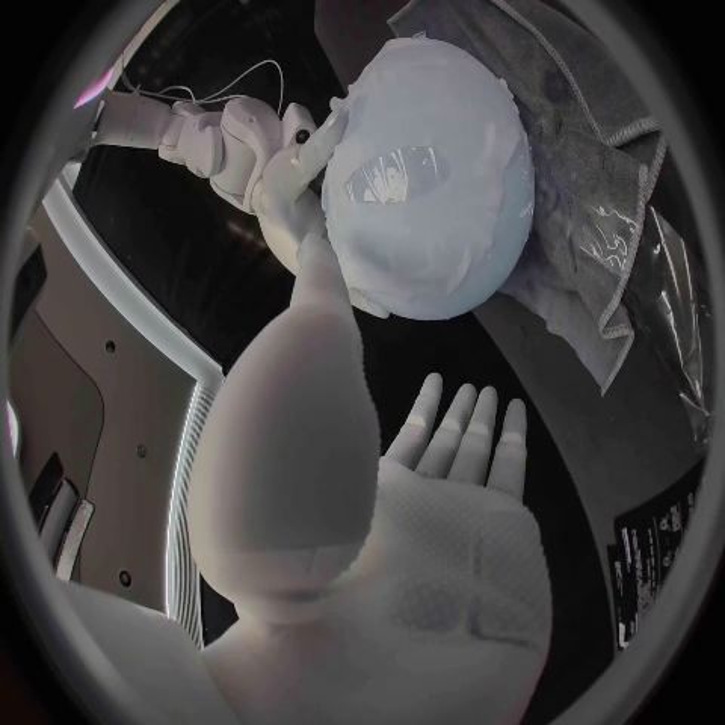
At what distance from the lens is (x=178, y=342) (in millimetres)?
1214

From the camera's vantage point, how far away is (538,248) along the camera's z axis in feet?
0.49

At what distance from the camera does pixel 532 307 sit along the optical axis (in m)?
0.18
